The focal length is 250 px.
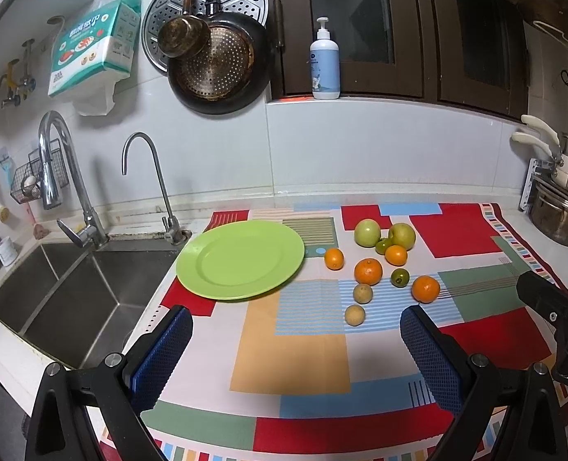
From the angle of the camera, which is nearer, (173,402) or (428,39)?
(173,402)

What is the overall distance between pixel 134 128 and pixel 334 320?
1.966ft

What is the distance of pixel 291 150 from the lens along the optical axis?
1.703ft

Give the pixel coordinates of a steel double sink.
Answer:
[53,289]

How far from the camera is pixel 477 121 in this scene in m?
0.43

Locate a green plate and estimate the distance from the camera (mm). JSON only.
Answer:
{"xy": [240, 258], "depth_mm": 428}

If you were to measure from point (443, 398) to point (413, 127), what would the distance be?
545mm

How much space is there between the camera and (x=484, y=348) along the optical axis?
214 mm

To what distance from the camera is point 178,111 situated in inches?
19.00

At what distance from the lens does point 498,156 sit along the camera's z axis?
458 millimetres

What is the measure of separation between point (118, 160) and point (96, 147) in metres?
0.10

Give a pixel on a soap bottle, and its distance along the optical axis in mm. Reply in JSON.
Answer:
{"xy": [325, 65], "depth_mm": 424}

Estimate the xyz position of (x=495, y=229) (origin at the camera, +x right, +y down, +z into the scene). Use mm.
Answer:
(487, -5, 430)

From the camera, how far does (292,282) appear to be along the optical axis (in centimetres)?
37.1

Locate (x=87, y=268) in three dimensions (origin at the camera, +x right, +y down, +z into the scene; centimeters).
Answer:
(-53.3, 9.9, 52.5)

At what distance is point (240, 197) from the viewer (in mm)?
572

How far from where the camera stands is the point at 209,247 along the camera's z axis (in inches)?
18.11

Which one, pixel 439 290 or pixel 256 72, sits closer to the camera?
pixel 439 290

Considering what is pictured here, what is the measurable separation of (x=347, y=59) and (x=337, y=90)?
105mm

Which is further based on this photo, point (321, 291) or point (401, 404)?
point (321, 291)
